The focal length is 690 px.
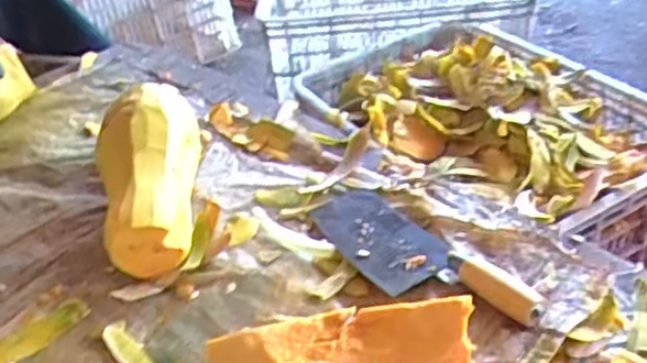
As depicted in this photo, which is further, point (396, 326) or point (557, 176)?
point (557, 176)

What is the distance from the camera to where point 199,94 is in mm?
1011

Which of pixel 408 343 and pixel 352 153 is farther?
pixel 352 153

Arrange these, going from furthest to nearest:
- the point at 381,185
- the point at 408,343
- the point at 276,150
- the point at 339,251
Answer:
the point at 276,150 → the point at 381,185 → the point at 339,251 → the point at 408,343

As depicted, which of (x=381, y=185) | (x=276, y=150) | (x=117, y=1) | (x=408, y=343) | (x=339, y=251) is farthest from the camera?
(x=117, y=1)

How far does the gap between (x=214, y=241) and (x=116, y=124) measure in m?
0.180

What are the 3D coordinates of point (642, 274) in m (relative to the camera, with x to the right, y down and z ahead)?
(0.300, 0.088, 0.649)

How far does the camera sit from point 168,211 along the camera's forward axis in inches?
27.42

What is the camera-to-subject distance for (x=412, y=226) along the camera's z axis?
722mm

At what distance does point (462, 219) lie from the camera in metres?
0.738

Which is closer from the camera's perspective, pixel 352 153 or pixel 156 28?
pixel 352 153

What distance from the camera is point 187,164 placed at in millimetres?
792

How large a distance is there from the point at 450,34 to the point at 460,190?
1.462 feet

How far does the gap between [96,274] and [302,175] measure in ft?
0.857

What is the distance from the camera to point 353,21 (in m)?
1.219

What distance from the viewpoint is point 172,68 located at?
3.581ft

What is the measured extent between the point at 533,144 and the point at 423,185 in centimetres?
18.7

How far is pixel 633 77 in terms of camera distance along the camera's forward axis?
153.1 cm

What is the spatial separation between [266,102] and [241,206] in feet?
0.864

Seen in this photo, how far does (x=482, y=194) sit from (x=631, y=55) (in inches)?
38.48

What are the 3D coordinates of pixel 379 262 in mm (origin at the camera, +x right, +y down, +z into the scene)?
(55, 80, 686)

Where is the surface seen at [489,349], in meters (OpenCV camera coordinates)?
(0.141, 0.143, 0.589)

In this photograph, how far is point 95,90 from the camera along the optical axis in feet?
3.490
